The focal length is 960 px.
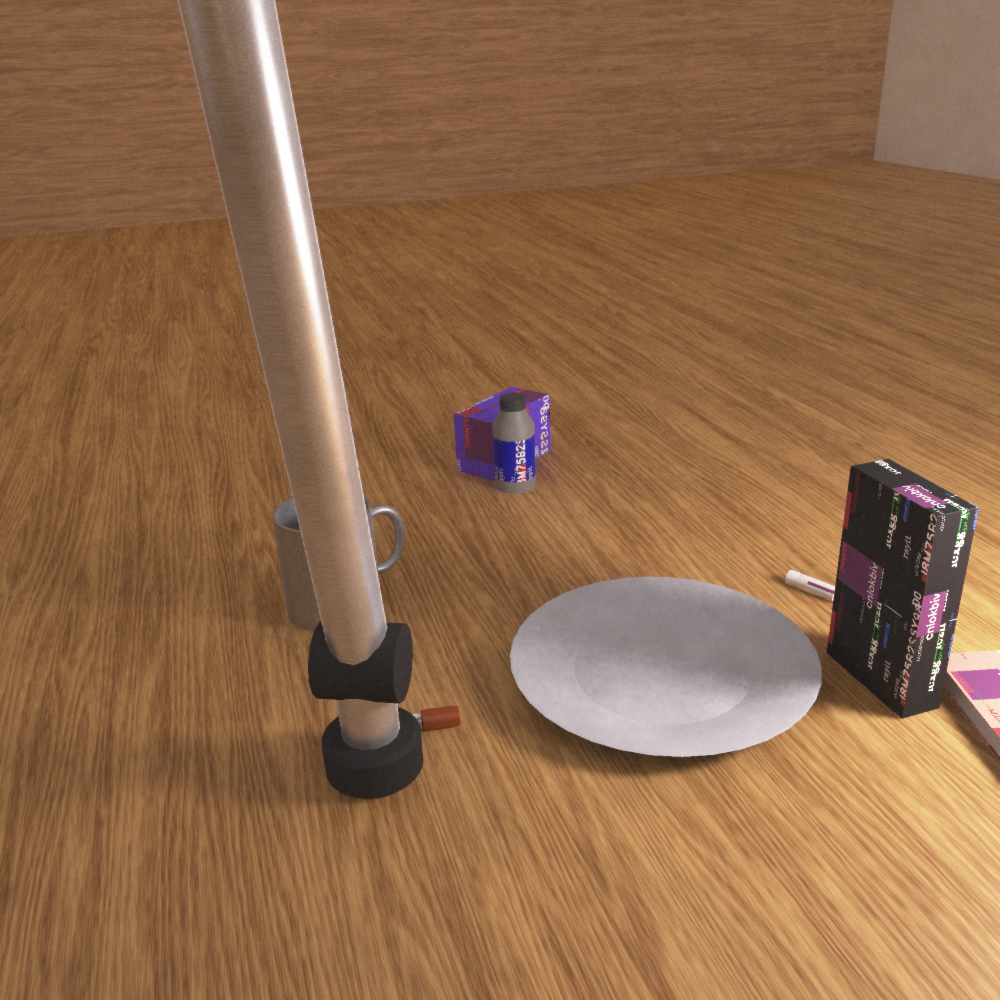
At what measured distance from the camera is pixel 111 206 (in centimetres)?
295.1

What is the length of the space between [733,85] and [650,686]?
314.3 cm

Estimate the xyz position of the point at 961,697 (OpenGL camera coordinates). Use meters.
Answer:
(0.360, -0.154, -0.752)

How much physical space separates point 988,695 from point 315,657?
1.670 feet

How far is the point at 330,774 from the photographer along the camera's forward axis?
0.692 m

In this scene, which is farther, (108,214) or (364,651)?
(108,214)

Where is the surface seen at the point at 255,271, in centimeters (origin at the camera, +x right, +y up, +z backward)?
(-12.4, 11.6, -48.9)

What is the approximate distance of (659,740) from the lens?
714mm

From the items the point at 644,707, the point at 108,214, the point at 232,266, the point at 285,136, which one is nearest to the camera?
the point at 285,136

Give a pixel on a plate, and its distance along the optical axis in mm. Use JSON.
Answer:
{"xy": [665, 666], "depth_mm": 811}

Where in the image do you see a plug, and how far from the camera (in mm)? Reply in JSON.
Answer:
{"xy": [438, 718], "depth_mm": 748}

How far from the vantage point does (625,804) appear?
67.4 cm

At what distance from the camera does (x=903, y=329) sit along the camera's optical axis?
5.486 feet

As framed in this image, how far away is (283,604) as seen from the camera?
93.3 centimetres

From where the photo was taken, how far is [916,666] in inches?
28.50

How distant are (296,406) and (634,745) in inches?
14.03

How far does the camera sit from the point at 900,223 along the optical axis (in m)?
2.532

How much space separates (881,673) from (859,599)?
0.060 meters

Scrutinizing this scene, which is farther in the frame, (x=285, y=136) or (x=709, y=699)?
(x=709, y=699)
